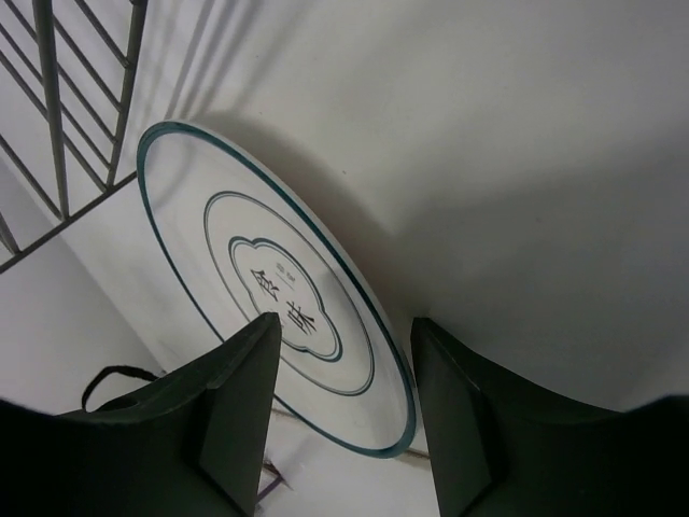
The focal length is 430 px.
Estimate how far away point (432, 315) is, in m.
0.132
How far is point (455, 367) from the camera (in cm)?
9.5
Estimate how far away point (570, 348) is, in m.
0.103
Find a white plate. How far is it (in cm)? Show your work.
Position in the image: (244, 247)
Opposite edges: (150, 128), (402, 450)
Apparent span = sqrt((402 - 150)^2 + (450 - 128)^2) = 409 px
True span: about 17.0 cm
Depth = focal length * true span / apparent span = 430 * 17.0 / 409 = 17.9 cm
